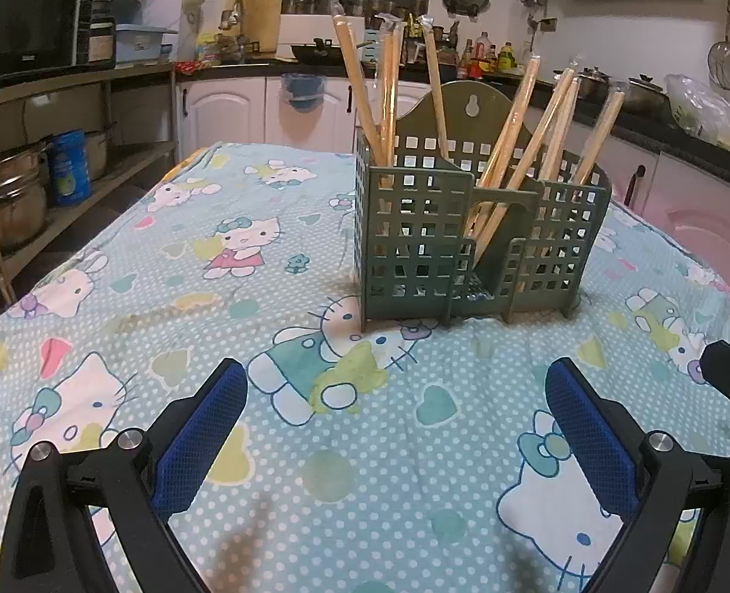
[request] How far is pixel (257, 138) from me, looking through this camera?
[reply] Looks like 1484 mm.
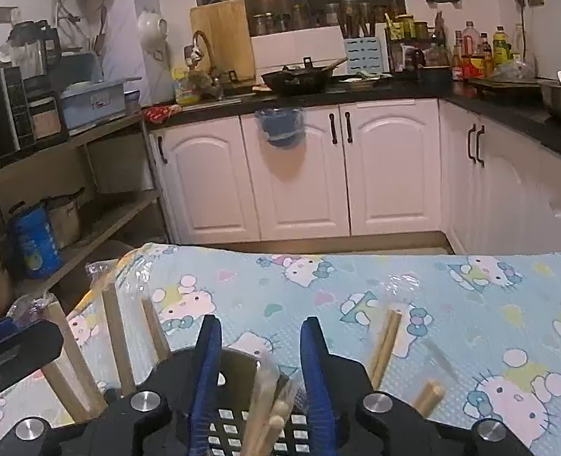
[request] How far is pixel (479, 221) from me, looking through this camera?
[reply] Looks like 1105 mm.
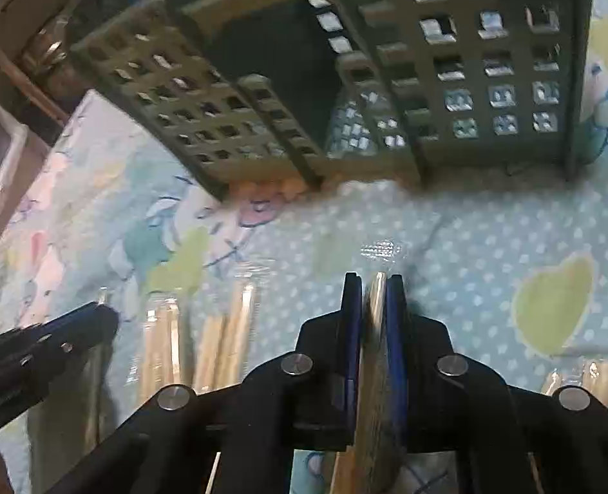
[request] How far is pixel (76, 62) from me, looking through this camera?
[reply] Looks like 127 mm.
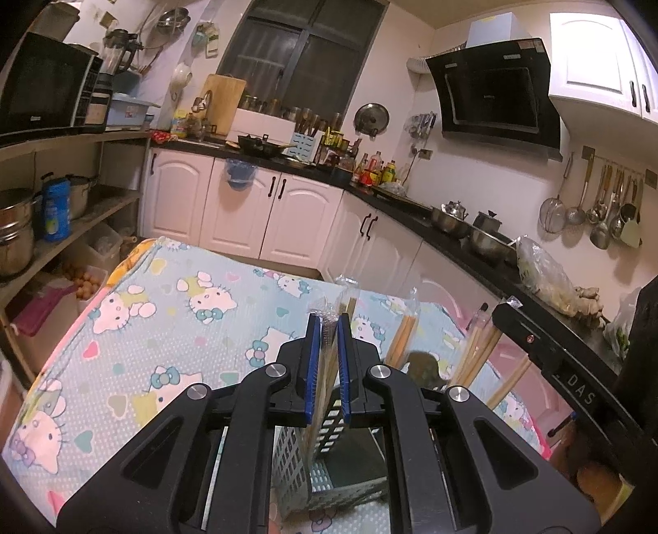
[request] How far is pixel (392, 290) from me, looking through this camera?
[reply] Looks like 991 mm.
